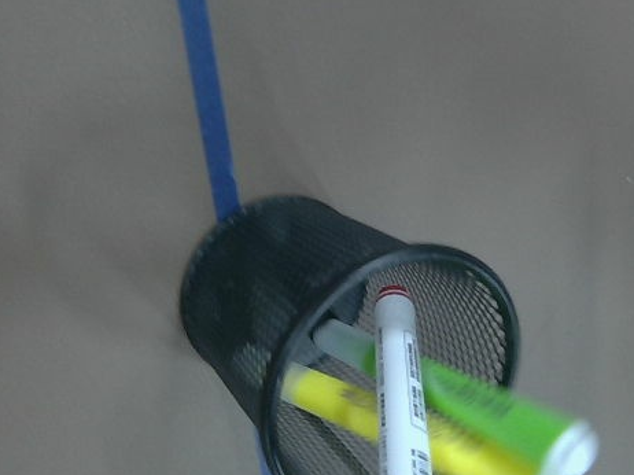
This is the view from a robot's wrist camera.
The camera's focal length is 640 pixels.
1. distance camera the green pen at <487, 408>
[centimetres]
17.6
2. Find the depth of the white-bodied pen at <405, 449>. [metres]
0.164
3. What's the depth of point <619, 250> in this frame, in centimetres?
35.7
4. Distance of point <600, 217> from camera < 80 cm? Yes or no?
yes
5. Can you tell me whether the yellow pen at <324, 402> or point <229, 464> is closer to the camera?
yellow pen at <324, 402>
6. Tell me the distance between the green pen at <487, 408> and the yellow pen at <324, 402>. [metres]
0.051
